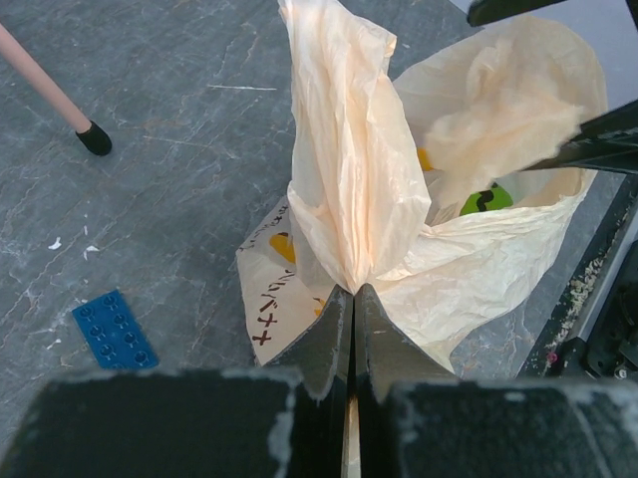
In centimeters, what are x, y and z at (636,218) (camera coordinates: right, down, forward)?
(39.2, -2.5, 49.5)

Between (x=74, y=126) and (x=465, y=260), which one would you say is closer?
(x=465, y=260)

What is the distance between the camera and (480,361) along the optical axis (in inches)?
14.59

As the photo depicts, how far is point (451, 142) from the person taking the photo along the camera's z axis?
16.9 cm

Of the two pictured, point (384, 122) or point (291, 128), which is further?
point (291, 128)

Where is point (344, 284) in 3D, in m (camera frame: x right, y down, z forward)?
(0.008, 0.014, 0.134)

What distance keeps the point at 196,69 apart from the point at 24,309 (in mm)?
274

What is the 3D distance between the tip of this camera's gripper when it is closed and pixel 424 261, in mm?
29

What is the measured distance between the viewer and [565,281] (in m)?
0.429

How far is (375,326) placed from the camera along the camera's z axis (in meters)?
0.101

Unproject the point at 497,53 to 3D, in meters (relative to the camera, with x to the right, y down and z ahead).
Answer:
(0.075, -0.078, 0.174)

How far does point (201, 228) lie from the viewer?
377 mm

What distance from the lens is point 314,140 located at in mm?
144

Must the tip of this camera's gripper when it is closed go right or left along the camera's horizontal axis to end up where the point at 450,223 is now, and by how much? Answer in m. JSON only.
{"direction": "right", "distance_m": 0.036}

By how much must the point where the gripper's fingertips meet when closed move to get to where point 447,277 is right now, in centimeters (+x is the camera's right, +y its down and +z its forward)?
(3.7, -0.4, 1.3)

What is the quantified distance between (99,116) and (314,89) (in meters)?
0.329

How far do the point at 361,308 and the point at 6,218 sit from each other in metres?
0.342

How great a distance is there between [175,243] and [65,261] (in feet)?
0.257

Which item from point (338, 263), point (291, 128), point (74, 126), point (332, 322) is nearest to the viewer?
point (332, 322)

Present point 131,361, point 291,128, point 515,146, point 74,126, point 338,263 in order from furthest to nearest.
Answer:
point 291,128, point 74,126, point 131,361, point 515,146, point 338,263

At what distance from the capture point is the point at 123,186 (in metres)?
0.381

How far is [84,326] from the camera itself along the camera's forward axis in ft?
1.038

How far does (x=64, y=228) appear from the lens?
0.355 m

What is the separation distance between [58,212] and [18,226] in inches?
1.08

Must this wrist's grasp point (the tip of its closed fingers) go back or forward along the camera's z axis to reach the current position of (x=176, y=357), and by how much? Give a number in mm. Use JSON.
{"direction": "forward", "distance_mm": 178}

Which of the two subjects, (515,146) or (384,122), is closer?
(384,122)

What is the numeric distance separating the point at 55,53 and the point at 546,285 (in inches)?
20.82
